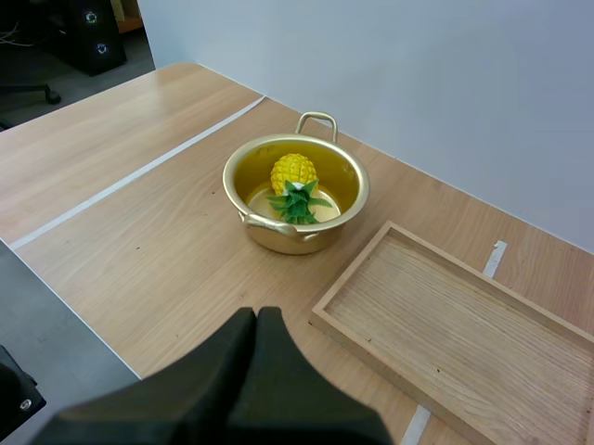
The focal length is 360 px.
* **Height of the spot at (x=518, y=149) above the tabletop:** 93mm
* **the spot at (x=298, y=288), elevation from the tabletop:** 0mm
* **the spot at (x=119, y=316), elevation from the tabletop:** 0mm
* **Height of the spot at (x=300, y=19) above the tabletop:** 148mm
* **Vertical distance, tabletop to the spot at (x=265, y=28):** 117mm
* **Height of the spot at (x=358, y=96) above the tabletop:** 72mm
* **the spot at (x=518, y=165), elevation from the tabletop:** 72mm
